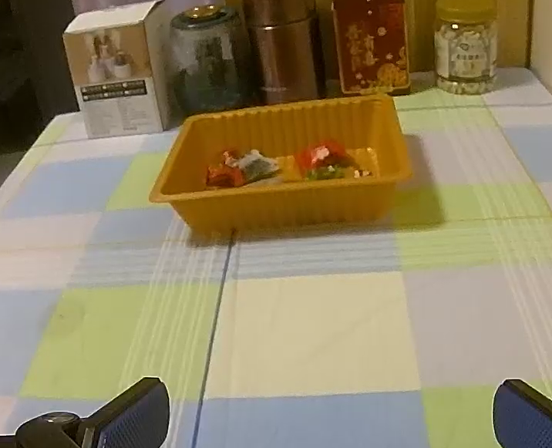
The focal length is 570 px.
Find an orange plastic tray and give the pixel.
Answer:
[187,193]

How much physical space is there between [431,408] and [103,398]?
0.268 meters

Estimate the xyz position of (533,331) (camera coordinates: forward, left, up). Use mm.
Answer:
(443, -214, -89)

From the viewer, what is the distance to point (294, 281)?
1.796 ft

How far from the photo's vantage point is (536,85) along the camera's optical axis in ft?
2.761

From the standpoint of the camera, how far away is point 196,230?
63.8cm

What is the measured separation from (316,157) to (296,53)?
0.220 m

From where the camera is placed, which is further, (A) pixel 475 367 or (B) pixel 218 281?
(B) pixel 218 281

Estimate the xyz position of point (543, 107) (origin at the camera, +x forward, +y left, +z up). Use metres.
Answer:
(0.777, -0.391, 0.177)

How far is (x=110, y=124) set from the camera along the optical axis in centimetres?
87.5

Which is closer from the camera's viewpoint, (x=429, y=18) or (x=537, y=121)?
(x=537, y=121)

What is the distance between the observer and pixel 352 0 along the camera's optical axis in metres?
0.778

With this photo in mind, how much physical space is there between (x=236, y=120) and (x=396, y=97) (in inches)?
10.69

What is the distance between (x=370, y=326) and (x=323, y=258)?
0.105 meters

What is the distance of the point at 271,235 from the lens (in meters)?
0.615

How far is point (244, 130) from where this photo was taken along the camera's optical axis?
0.746 metres

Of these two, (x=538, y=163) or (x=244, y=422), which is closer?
(x=244, y=422)

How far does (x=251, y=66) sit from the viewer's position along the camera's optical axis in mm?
878
